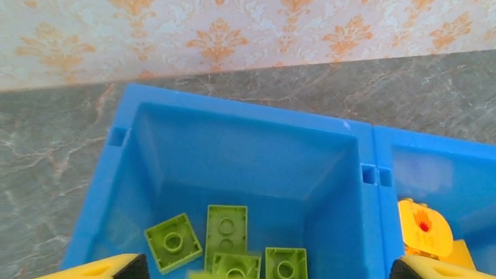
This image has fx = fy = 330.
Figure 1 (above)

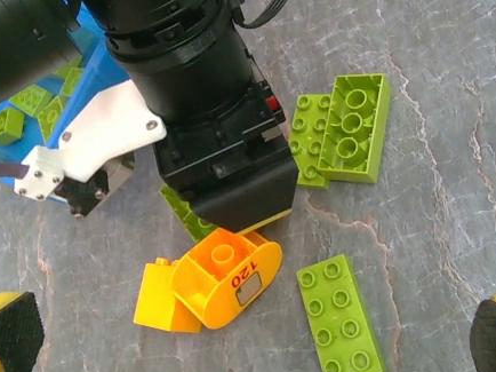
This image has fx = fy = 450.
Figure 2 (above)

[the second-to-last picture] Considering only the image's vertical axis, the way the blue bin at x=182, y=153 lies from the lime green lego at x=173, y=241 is up.
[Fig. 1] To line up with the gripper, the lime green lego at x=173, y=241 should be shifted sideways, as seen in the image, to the right.
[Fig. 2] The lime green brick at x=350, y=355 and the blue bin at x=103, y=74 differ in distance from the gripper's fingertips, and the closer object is the lime green brick.
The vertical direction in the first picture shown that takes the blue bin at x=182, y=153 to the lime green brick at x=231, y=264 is down.
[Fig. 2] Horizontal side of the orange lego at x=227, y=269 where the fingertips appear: right
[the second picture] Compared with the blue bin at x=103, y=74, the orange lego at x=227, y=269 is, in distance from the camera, closer.
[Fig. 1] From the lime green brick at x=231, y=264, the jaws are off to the right as seen in the photo.
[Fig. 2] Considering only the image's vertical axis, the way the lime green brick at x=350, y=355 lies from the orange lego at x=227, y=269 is down.
